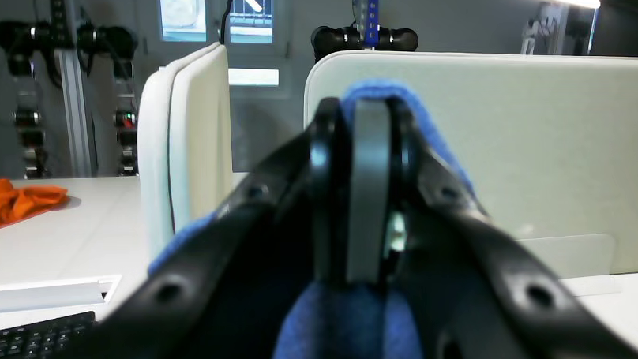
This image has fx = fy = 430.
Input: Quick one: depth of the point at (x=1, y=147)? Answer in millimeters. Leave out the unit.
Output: 2533
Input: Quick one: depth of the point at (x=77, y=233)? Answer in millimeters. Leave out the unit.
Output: 1117
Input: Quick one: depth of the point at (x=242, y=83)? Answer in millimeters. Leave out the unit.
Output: 2590
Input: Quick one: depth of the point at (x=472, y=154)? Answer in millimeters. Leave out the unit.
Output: 744
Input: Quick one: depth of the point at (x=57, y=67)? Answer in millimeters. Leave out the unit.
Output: 1585
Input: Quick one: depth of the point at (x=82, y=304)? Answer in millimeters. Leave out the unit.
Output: 818
